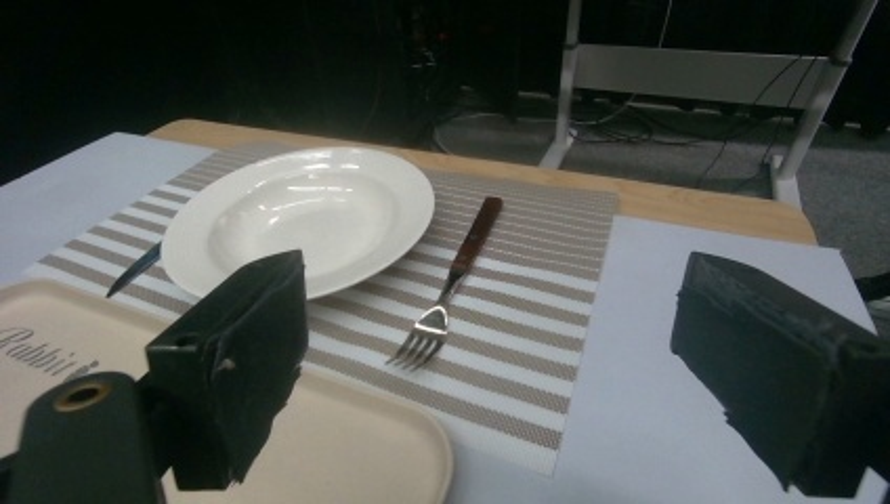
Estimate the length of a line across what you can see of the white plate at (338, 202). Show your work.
True span ≈ 20.8 cm
Edges: (171, 222), (427, 222)
Span in pixels = 427 - 171 = 256 px
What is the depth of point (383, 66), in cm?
152.7
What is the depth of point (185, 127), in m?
0.653
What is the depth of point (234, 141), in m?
0.603
